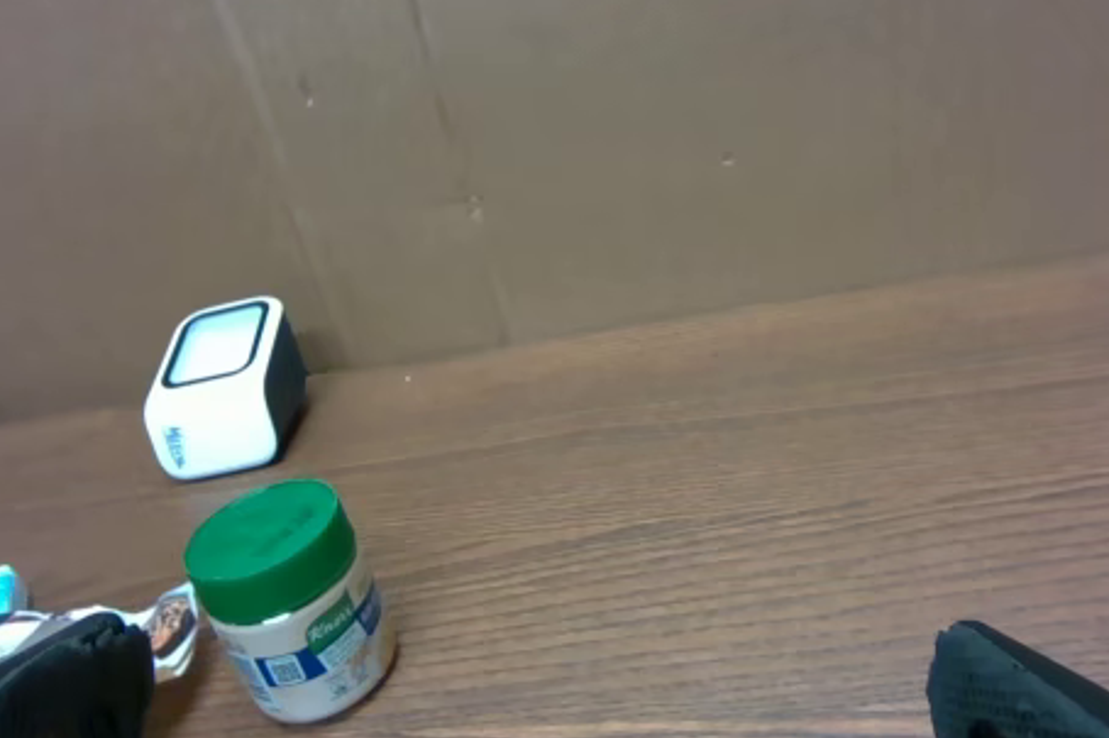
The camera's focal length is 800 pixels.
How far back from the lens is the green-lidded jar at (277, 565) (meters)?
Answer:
0.303
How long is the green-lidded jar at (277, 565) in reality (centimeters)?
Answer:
10.0
